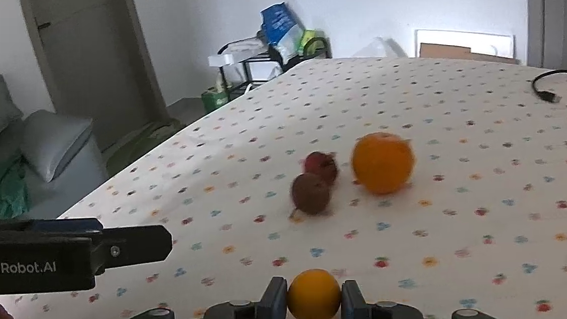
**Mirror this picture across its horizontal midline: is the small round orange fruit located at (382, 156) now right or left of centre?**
right

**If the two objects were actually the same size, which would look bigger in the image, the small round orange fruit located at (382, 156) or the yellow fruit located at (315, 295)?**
the yellow fruit

